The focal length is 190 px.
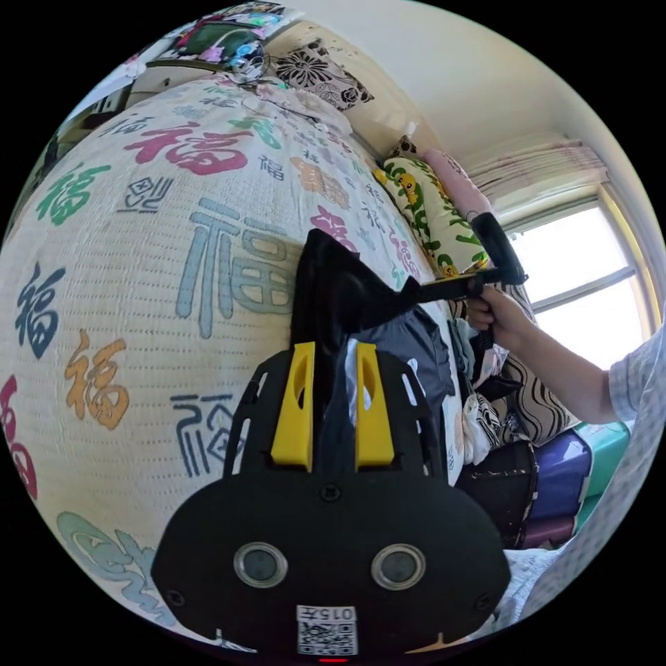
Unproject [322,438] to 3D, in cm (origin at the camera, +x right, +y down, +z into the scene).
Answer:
(-1.3, 10.1, 18.6)

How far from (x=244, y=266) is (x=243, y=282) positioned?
0.78 inches

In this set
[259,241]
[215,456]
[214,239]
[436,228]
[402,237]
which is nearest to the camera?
[215,456]

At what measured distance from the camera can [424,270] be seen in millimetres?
777

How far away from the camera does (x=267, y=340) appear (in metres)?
0.180

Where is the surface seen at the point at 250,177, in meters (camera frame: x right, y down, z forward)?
(-0.127, -0.244, 0.214)

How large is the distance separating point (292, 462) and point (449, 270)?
1.145 metres

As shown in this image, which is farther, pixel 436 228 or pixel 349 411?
pixel 436 228

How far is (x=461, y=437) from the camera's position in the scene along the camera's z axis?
0.595 metres

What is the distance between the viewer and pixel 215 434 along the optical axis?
0.122m

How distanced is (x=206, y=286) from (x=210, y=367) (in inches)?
2.85

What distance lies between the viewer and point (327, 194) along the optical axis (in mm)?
357

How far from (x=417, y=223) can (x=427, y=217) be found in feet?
0.200

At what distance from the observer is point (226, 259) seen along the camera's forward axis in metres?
0.168

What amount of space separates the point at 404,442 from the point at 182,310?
0.174 meters

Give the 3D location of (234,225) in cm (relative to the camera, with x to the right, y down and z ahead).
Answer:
(-11.5, -13.0, 18.2)

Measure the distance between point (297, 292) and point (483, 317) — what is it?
9.83 inches

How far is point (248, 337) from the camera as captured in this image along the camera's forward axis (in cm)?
16.7

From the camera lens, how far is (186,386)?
118 millimetres

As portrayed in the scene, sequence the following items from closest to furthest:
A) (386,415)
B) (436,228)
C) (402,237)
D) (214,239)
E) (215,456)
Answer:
1. (386,415)
2. (215,456)
3. (214,239)
4. (402,237)
5. (436,228)

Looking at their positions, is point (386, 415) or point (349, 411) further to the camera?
point (349, 411)

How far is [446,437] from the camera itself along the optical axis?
0.462 meters

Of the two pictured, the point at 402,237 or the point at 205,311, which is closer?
the point at 205,311
